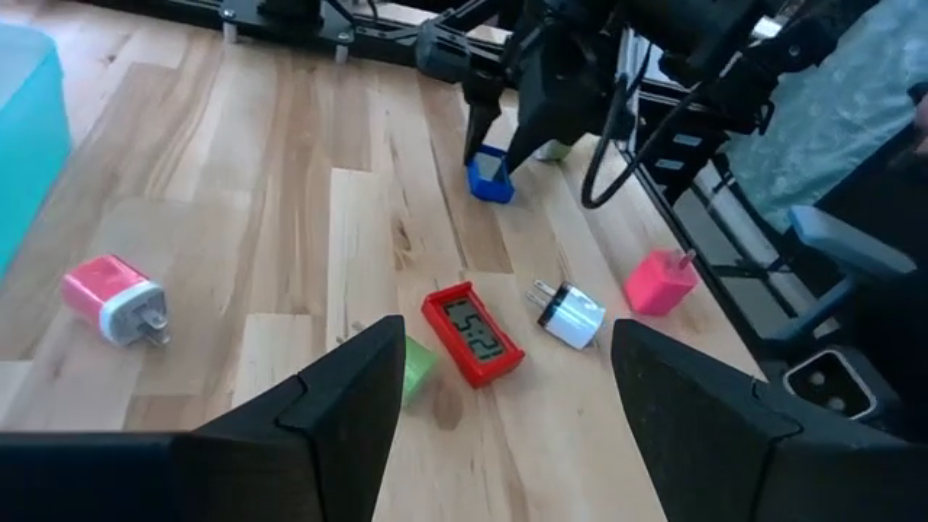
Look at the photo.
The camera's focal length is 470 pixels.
Using a camera-centered coordinate system with x right, y up, z forward, where is the white charger, in millimetres? Answer: (66, -32, 302)
x, y, z in millimetres of the red digital clock relative to the camera (x right, y up, z forward)? Answer: (3, -41, 290)
